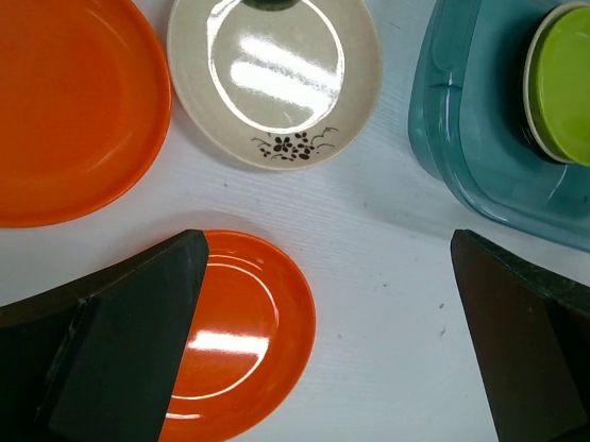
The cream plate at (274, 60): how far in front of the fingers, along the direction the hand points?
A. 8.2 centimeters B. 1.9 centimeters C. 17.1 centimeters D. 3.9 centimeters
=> C
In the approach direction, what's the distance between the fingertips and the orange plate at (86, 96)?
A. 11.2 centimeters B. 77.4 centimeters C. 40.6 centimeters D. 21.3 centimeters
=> A
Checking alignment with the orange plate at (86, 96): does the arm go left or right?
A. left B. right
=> A
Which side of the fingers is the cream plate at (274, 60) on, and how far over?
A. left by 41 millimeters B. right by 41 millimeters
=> A
